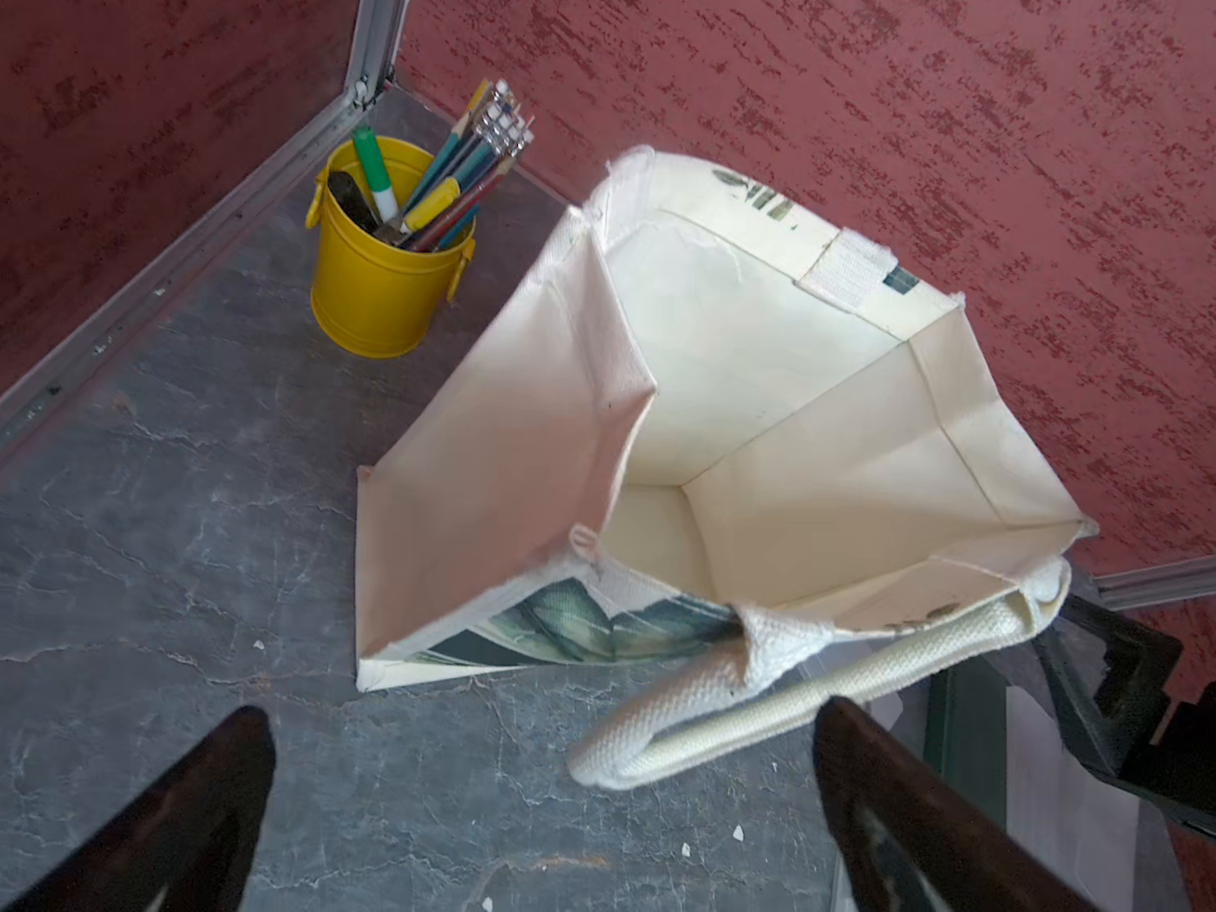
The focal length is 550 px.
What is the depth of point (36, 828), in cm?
24.9
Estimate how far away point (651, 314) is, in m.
0.311
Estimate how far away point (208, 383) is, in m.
0.364
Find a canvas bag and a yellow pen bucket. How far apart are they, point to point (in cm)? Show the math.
Canvas bag: at (722, 463), depth ~ 43.0 cm
Yellow pen bucket: at (378, 288), depth ~ 36.4 cm
Difference across the image ~ 27.2 cm
Depth difference = 43.0 - 36.4 = 6.6 cm
Distance = sqrt(difference across the image**2 + depth difference**2) = sqrt(27.2**2 + 6.6**2) = 28.0 cm
